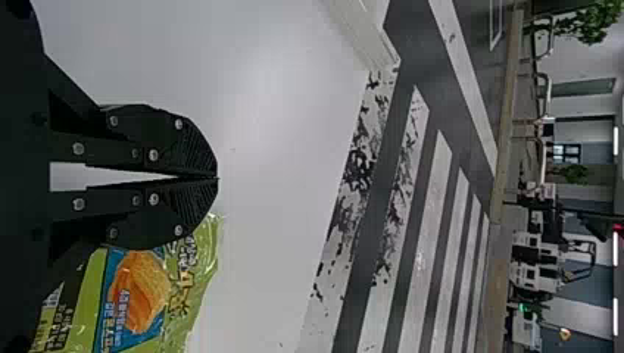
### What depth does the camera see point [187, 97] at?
About 0.28 metres.

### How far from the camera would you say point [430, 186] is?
About 3.00 metres.

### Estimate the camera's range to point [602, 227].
About 4.78 metres.

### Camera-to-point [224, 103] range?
About 0.31 metres.

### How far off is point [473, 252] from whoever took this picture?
About 4.62 metres.

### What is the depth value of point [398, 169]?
About 2.43 metres.

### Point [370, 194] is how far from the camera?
About 2.09 metres.

